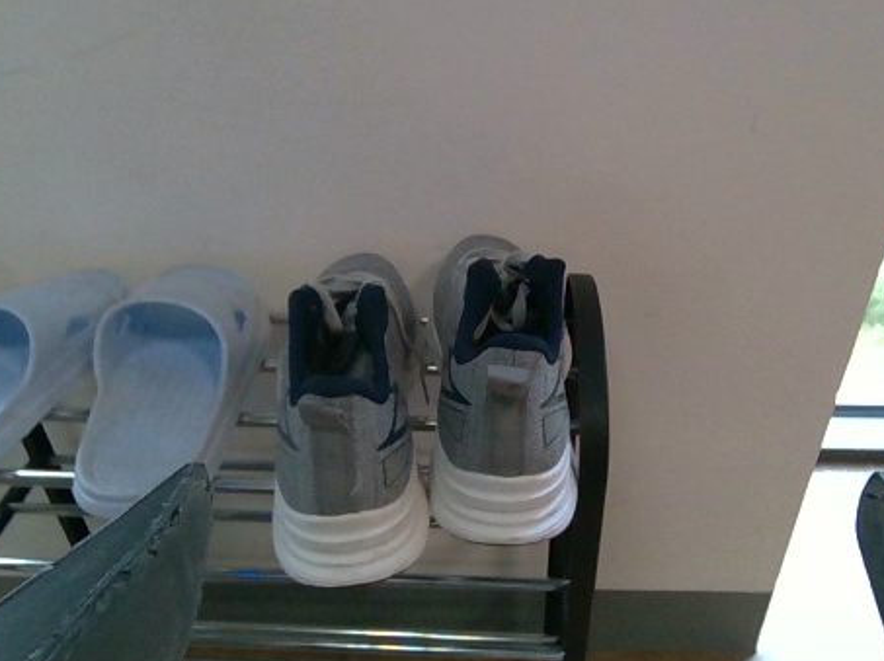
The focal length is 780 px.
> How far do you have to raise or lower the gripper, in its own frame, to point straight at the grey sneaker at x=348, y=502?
down by 0.217m
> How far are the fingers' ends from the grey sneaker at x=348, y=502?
0.322m
